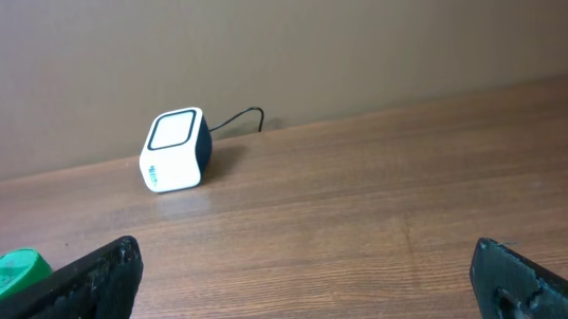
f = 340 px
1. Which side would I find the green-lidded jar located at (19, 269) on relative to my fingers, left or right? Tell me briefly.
Left!
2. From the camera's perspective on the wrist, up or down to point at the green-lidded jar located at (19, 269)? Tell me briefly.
Down, in the camera frame.
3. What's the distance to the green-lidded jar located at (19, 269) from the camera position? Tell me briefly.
About 29.0 cm from the camera.
